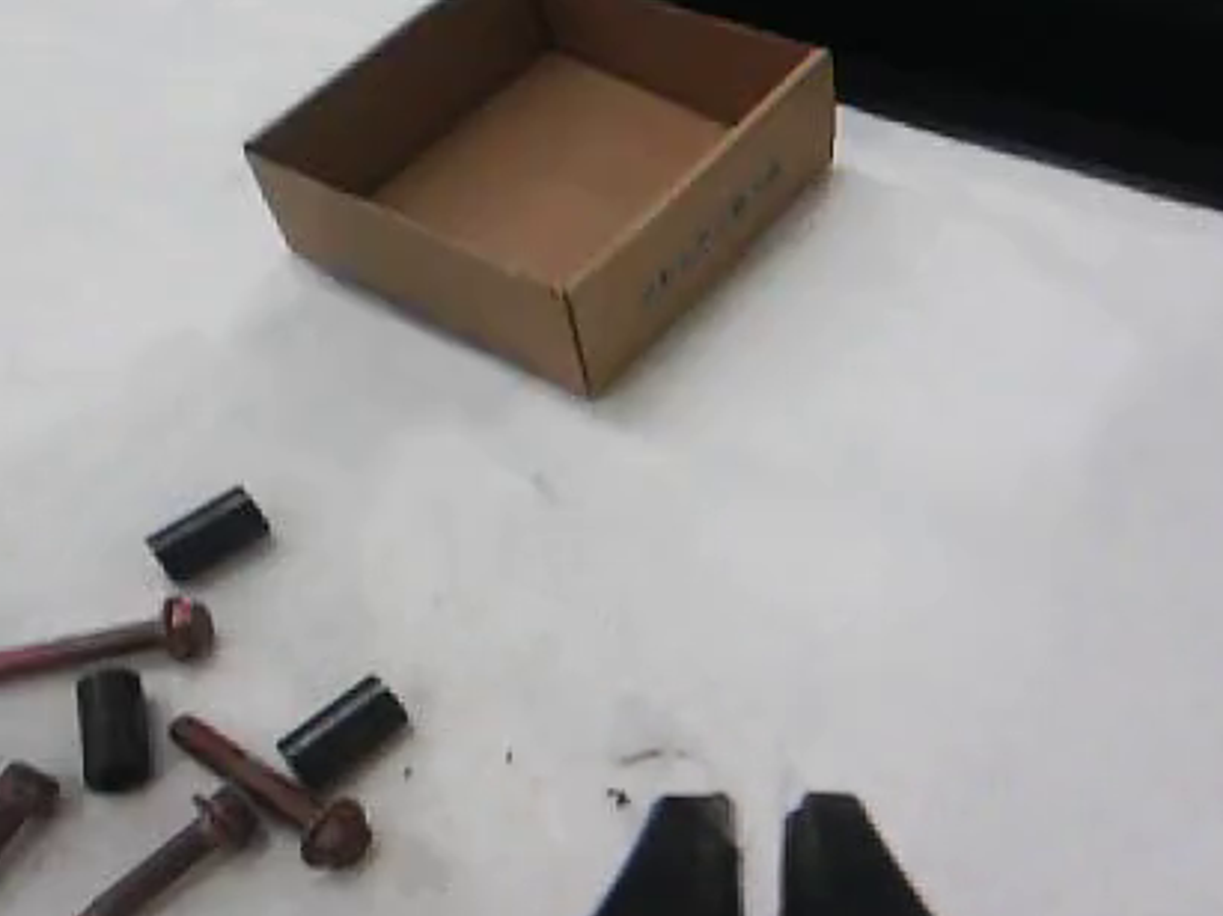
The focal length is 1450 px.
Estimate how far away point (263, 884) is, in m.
0.40
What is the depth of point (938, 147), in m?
0.57
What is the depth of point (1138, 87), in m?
0.59
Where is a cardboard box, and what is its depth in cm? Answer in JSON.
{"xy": [554, 156], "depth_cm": 58.0}
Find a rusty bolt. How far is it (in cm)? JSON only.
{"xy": [185, 629], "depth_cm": 43.9}
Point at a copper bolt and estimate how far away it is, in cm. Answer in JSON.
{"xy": [28, 795], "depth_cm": 41.1}
